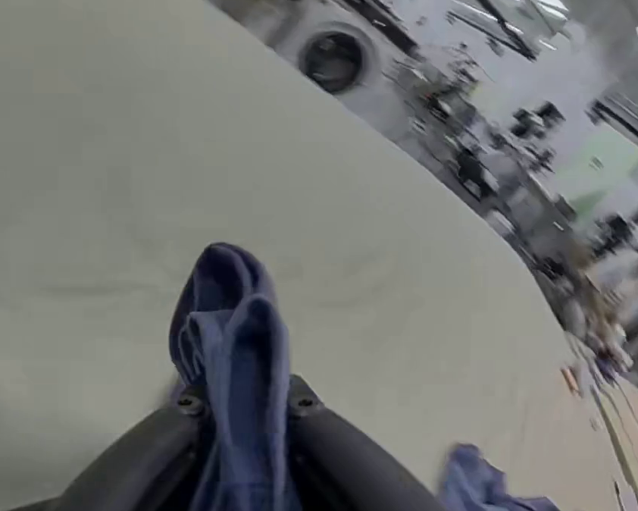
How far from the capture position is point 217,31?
798 mm

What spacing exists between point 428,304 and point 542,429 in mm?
329

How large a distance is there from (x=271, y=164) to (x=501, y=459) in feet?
1.674

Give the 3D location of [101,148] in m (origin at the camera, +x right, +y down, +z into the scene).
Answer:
(-0.198, -0.094, 0.348)

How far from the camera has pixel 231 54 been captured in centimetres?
75.8

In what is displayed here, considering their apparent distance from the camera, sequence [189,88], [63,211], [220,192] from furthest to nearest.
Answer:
[189,88]
[220,192]
[63,211]

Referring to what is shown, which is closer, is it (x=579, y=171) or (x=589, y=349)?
(x=589, y=349)

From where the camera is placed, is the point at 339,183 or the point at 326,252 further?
the point at 339,183

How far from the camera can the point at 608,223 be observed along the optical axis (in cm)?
415.2

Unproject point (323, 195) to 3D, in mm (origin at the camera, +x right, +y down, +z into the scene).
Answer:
(7, -86, 624)

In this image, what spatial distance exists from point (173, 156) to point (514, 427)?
61.3 cm

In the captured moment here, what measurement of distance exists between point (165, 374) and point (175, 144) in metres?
0.270

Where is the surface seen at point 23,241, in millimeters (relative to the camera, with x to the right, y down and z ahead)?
(-196, -4, 241)

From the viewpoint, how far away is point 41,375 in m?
0.206

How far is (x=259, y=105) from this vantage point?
680mm

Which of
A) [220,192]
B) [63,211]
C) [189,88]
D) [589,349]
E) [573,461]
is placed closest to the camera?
[63,211]

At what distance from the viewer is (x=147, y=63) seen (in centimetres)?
50.6

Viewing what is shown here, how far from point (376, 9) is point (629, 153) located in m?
4.806

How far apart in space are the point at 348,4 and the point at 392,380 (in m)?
1.964

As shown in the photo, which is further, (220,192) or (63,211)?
(220,192)

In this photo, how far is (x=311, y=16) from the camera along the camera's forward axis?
190.3 cm

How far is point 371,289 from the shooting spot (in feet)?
1.797

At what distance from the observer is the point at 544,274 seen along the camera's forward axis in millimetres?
2607
